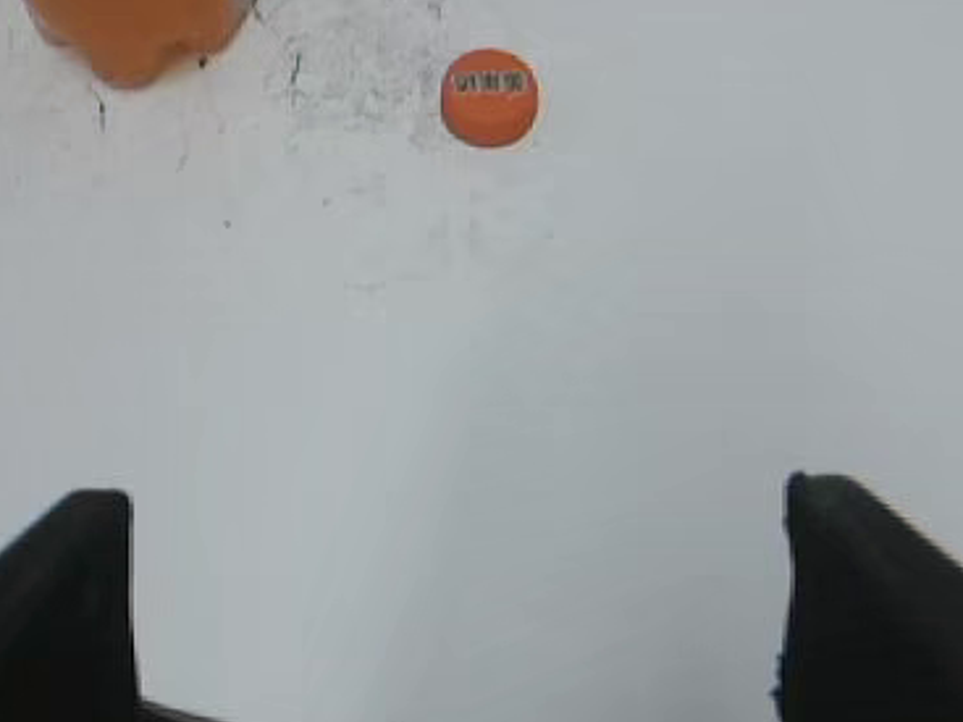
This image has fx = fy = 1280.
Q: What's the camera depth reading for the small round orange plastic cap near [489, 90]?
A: Around 372 mm.
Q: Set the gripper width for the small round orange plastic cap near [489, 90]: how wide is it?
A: Around 28 mm.
